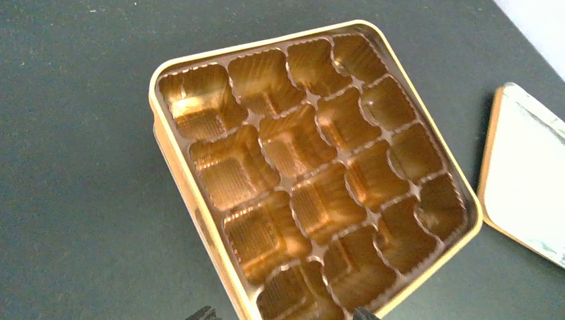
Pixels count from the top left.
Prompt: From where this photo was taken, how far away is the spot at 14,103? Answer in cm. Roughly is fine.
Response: 17 cm, roughly.

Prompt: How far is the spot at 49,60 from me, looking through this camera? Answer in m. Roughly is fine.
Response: 0.18 m or so.

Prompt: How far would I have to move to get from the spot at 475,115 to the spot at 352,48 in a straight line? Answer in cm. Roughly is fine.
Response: roughly 20 cm

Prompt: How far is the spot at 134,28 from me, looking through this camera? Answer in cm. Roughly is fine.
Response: 21 cm from the camera.

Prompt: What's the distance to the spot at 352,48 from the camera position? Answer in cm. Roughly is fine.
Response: Close to 22 cm.

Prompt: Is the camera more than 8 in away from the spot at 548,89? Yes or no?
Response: yes

